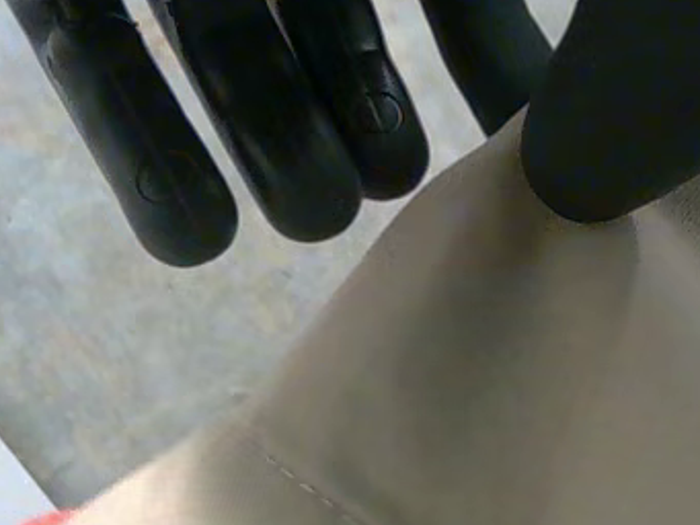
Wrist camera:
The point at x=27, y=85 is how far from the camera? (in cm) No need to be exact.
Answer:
71 centimetres.
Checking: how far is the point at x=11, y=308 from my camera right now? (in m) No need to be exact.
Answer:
0.74 metres.
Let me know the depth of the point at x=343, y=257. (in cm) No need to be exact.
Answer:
75 centimetres.
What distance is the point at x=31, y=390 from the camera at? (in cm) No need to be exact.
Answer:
75 centimetres.
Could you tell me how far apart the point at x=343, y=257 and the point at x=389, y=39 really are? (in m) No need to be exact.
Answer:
0.20 metres.
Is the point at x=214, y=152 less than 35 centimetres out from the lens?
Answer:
No.
